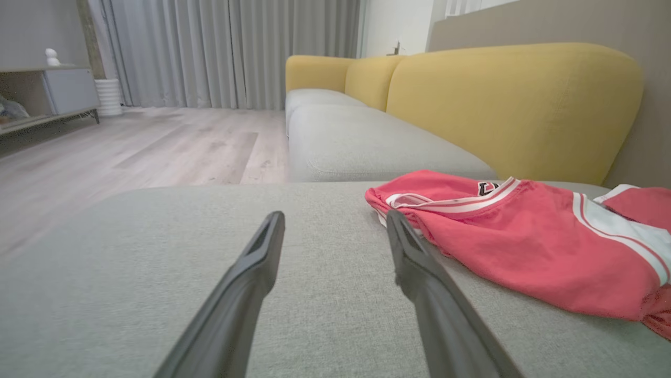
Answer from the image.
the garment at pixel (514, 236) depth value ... 0.251 m.
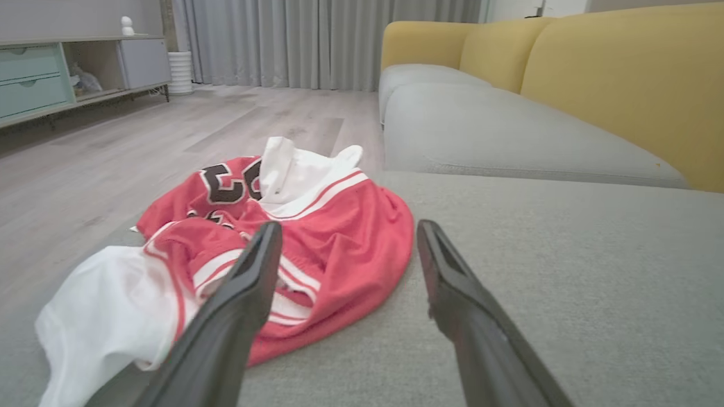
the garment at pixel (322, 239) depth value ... 0.268 m.
